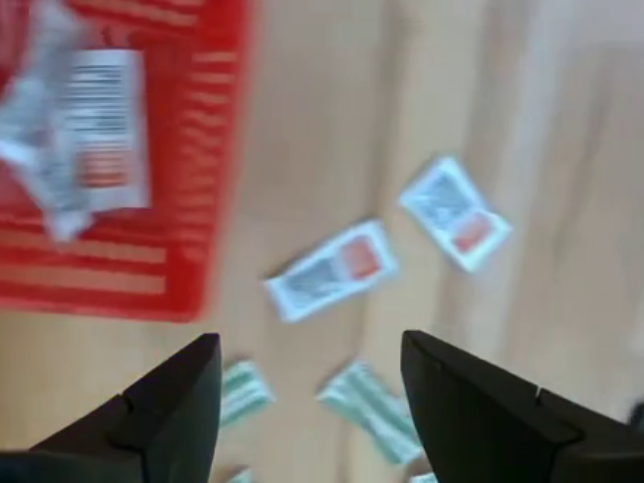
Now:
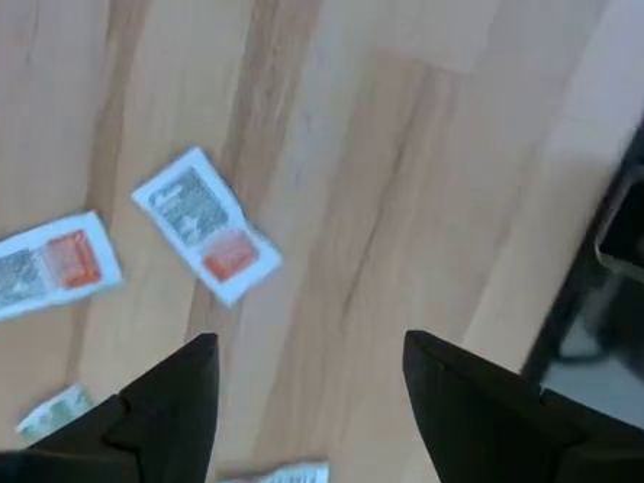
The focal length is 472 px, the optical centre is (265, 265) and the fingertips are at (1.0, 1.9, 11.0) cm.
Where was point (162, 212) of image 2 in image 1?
[422, 208]
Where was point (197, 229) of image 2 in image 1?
[450, 216]
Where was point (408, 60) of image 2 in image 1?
[598, 47]
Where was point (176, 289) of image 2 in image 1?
[432, 266]
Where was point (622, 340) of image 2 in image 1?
out of view
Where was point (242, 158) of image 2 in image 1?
[480, 156]
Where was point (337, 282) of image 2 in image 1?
[550, 238]
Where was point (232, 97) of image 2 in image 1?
[470, 110]
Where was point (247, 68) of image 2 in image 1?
[482, 86]
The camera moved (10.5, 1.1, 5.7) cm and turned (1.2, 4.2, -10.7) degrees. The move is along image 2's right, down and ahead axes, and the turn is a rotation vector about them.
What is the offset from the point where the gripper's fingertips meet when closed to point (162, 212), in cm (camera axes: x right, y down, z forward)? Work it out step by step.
In image 1: (422, 208)
Lens distortion: small
Corrected for the turn = (422, 208) rotated by (-1.2, -4.2, 10.7) degrees = (391, 245)
Disparity in x = 391 - 162 = 229 px
Pixels from centre = 391 - 265 = 126 px
Depth = (focal length * move right - pixels from centre * move ahead) / disparity = (472 * 10.5 - 126 * 5.7) / 229 = (4956 - 718.2) / 229 = 4237.8 / 229 = 18.5 cm
Right of the camera = (x - centre x) * depth / focal length = (162 - 265) * 18.5 / 472 = -4.0 cm
Down from the camera = (y - centre y) * depth / focal length = (212 - 265) * 18.5 / 472 = -2.1 cm
From the fingertips = (right, down, depth) - fingertips = (-4.0, -2.1, 18.5) - (1.0, 1.9, 11.0) = (-5.0, -4.0, 7.5) cm
Between the fingers? no
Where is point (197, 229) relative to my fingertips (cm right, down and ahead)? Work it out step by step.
In image 1: (450, 216)
Lens distortion: small
Corrected for the turn = (450, 216) rotated by (-1.2, -4.2, 10.7) degrees = (416, 258)
Disparity in x = 416 - 197 = 219 px
Pixels from centre = 416 - 265 = 151 px
Depth = (focal length * move right - pixels from centre * move ahead) / disparity = (472 * 10.5 - 151 * 5.7) / 219 = (4956 - 860.7) / 219 = 4095.3 / 219 = 18.7 cm
Right of the camera = (x - centre x) * depth / focal length = (197 - 265) * 18.7 / 472 = -2.7 cm
Down from the camera = (y - centre y) * depth / focal length = (229 - 265) * 18.7 / 472 = -1.4 cm
From the fingertips = (right, down, depth) - fingertips = (-2.7, -1.4, 18.7) - (1.0, 1.9, 11.0) = (-3.7, -3.3, 7.7) cm
Between the fingers? no
